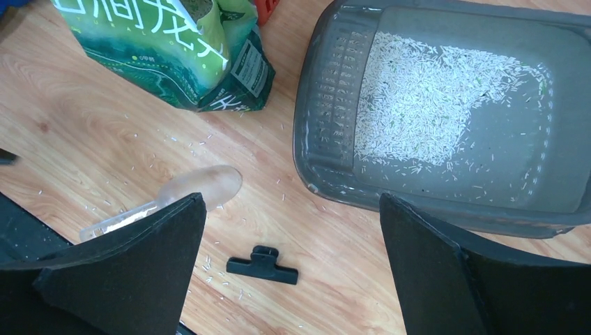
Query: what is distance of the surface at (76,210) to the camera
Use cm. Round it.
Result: 44 centimeters
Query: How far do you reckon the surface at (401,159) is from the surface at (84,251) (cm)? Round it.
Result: 40 centimeters
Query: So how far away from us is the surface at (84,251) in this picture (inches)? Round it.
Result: 3 inches
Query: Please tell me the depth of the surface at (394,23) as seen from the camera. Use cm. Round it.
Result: 37 centimeters
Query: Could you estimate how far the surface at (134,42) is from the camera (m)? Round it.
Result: 0.29 meters
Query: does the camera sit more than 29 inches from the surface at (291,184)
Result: nope
